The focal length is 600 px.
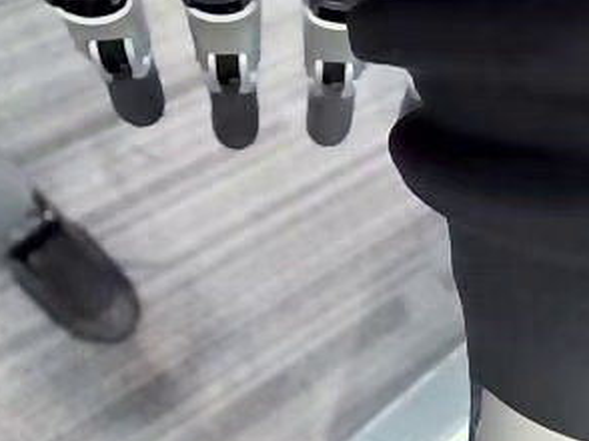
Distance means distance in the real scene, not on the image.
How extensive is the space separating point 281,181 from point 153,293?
0.162m

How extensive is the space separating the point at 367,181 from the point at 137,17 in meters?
0.487

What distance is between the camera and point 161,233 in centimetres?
55.0

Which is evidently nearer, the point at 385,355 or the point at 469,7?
the point at 469,7

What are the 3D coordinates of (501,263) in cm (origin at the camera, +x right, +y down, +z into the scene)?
(2.1, 0.4, 6.1)

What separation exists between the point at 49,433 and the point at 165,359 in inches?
4.37

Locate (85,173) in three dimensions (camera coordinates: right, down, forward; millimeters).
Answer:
(-185, -41, 534)

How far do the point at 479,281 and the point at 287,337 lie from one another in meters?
0.524

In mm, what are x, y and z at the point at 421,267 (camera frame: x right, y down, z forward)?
(134, 50, 629)

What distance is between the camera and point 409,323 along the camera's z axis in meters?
0.619

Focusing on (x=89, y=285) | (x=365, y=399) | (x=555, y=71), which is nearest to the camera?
(x=555, y=71)

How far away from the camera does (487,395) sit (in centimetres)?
7.1

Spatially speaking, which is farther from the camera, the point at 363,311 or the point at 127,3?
the point at 363,311

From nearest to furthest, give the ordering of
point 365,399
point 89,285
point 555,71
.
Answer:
point 555,71 < point 89,285 < point 365,399

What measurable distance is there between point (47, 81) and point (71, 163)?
0.245 feet

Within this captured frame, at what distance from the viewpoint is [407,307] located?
62.0 cm

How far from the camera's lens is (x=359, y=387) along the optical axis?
1.955 ft

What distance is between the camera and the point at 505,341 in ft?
0.212

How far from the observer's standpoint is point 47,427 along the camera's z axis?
50.7cm

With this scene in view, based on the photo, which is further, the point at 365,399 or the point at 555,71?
the point at 365,399

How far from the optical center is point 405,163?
69mm

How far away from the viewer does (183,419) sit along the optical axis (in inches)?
21.30

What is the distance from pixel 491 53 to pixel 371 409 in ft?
1.920
